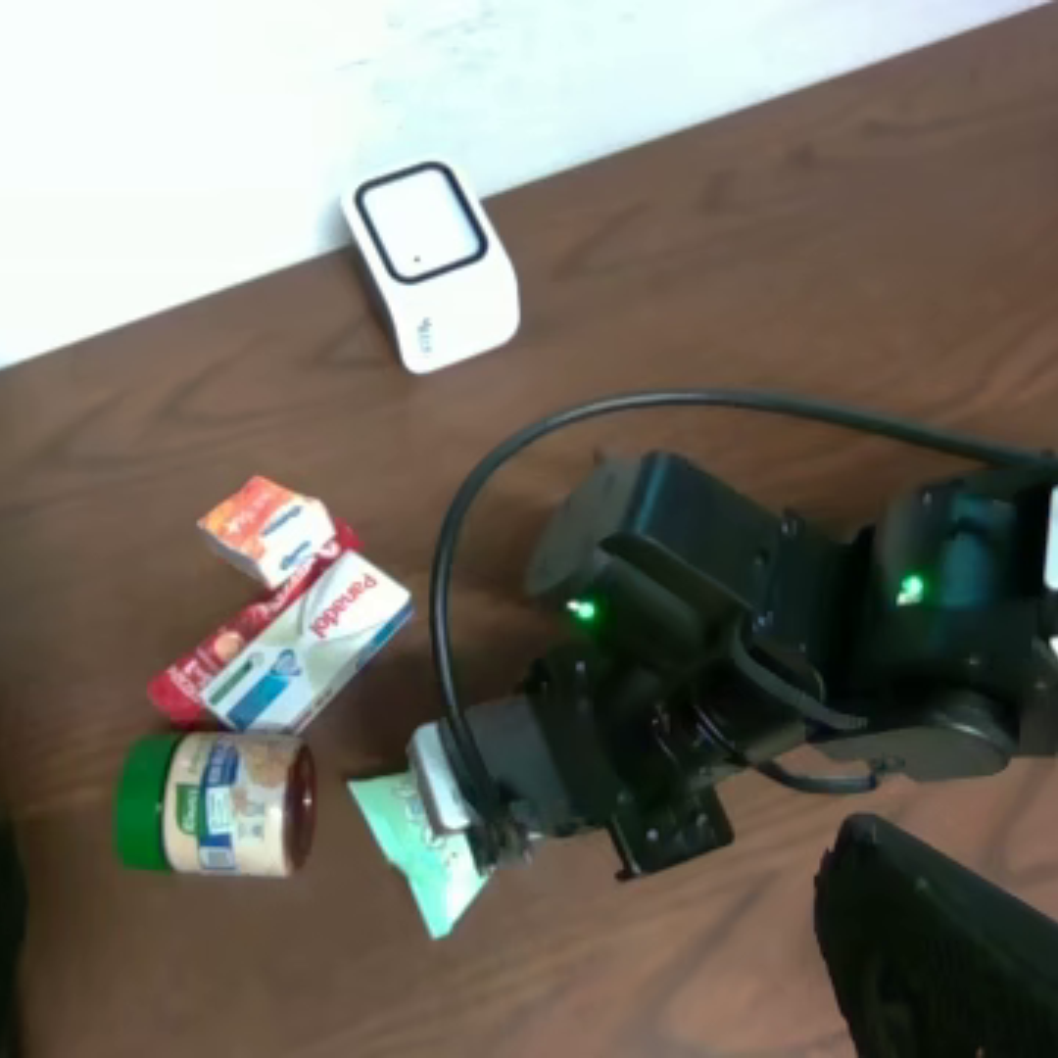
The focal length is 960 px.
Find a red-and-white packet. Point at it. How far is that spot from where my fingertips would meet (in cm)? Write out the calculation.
Where the fingertips would meet: at (405, 868), depth ≈ 9.5 cm
Red-and-white packet: at (174, 689), depth ≈ 54.1 cm
Forward = object depth - fingertip depth = 54.1 - 9.5 = 44.6 cm
Right of the fingertips ≈ -13.5 cm
Down from the fingertips ≈ 5.6 cm
Total distance = sqrt(forward^2 + right^2 + down^2) = sqrt(44.6^2 + (-13.5)^2 + 5.6^2) = 46.9 cm
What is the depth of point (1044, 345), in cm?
63.7
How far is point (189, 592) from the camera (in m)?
0.588
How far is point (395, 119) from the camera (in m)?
0.681
